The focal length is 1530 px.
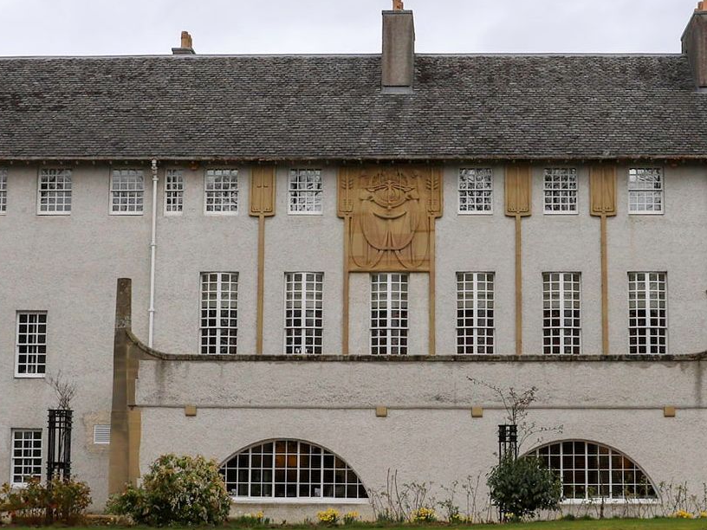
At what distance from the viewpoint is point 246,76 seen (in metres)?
36.7

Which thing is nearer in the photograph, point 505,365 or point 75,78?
point 505,365

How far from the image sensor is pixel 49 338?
109 feet

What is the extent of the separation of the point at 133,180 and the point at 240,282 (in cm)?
333

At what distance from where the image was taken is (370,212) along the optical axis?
33.4 meters

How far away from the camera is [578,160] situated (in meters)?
33.1

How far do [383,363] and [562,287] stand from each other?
5642 mm

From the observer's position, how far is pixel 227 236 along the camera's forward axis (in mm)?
33453

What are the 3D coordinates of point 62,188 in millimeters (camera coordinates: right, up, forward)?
(-6425, 1697, 33982)

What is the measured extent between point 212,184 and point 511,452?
9.96 metres

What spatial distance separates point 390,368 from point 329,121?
7.60 m

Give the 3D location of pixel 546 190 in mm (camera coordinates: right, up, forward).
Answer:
(4243, 1650, 33445)

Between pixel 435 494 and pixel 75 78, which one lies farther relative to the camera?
pixel 75 78

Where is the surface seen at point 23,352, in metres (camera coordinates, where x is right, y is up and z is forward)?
(-7.16, -1.89, 33.40)

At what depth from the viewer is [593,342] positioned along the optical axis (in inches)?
1282

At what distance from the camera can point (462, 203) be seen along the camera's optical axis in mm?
33380

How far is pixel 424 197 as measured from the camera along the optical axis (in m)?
33.3

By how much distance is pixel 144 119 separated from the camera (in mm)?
34931

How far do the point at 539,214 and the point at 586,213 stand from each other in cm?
102

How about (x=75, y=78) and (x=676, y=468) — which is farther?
(x=75, y=78)

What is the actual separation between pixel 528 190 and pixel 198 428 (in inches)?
361
